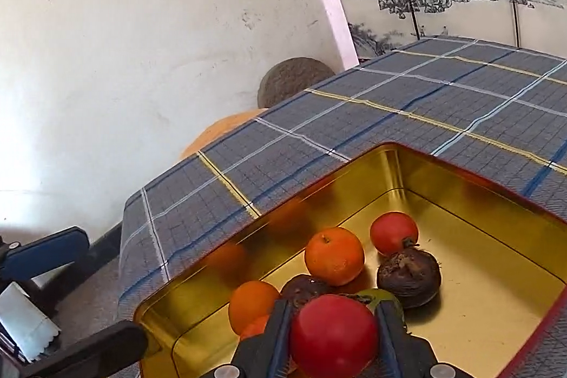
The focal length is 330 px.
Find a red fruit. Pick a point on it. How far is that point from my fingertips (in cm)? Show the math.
Where the fingertips would meet: pixel (335, 316), depth ≈ 12.9 cm
Red fruit: pixel (333, 336), depth ≈ 10.2 cm
Forward = object depth − fingertip depth = 10.2 − 12.9 = -2.7 cm
Right of the fingertips ≈ -0.1 cm
Down from the fingertips ≈ -0.1 cm
Total distance = √(forward² + right² + down²) = √((-2.7)² + (-0.1)² + (-0.1)²) = 2.7 cm
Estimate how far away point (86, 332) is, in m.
1.18
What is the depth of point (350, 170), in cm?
24.8
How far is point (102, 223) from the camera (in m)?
1.45
